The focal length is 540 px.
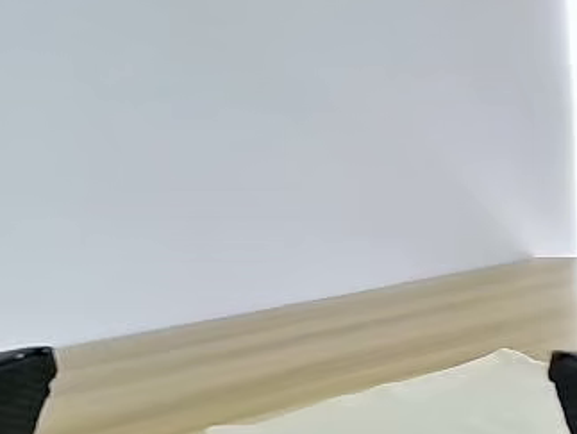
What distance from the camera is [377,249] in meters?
0.82

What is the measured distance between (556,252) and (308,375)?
25.79 inches

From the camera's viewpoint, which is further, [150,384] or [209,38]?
[209,38]

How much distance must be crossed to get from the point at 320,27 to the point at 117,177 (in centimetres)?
34.8

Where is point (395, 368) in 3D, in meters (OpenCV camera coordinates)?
(0.097, 0.136, 0.470)

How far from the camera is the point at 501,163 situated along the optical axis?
2.964 feet

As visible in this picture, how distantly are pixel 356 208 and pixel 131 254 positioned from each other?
33.0 centimetres

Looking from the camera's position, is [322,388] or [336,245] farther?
[336,245]

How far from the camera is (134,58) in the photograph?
0.70m

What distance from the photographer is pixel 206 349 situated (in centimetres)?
60.5

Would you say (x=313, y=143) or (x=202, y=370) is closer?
(x=202, y=370)

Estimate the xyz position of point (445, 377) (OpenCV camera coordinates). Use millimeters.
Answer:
(131, 134, 434)

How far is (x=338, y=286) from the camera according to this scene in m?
0.80

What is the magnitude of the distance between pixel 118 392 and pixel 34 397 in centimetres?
43.9

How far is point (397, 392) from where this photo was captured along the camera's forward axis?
414 mm

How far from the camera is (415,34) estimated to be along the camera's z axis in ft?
2.78

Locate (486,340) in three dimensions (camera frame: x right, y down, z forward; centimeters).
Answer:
(19.7, 12.2, 52.3)

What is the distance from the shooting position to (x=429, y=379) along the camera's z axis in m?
0.43

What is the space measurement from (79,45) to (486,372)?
0.58 m

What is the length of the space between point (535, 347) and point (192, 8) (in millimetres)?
570

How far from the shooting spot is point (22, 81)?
656mm
